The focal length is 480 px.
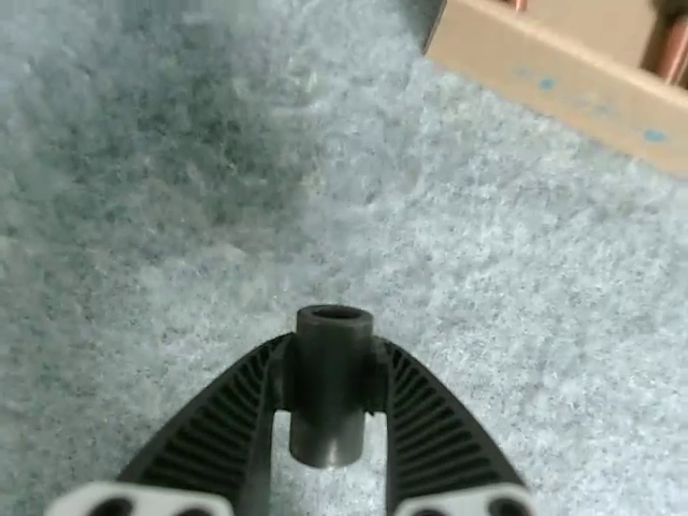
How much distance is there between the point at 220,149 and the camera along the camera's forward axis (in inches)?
7.94

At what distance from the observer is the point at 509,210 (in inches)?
8.09

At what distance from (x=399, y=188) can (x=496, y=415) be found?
0.105m

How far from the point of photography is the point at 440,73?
0.674 feet

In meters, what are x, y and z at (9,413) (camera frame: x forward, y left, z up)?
(0.199, 0.143, -0.064)

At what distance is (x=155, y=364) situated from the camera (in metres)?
0.200

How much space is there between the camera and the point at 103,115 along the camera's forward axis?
0.200 metres

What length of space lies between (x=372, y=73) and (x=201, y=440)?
16.5cm

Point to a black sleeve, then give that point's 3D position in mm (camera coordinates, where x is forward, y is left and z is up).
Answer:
(332, 377), at (115, 6, -28)

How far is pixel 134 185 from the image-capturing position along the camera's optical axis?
20.0cm

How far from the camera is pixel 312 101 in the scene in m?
0.203

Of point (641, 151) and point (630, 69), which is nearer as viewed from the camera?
point (630, 69)

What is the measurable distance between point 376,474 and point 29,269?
0.167m

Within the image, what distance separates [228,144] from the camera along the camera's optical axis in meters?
0.202

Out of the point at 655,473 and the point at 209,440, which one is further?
the point at 655,473

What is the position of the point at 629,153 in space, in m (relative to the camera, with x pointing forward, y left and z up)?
(0.206, -0.115, 0.045)

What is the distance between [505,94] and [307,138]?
0.085 metres
